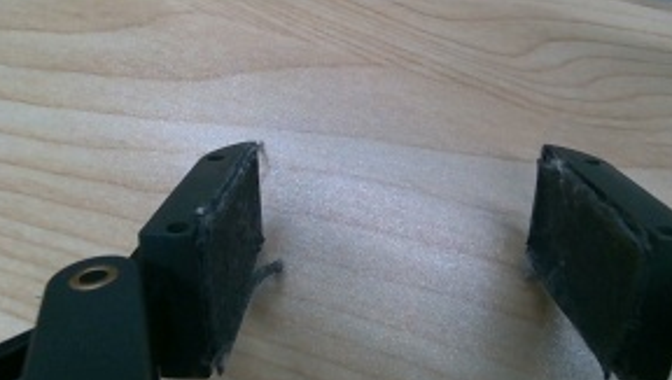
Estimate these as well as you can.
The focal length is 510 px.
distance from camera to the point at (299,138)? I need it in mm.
Around 120 mm.
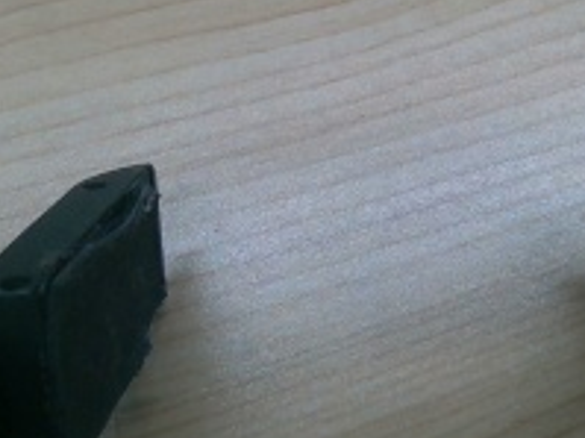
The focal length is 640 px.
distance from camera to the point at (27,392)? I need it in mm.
Around 69 mm.
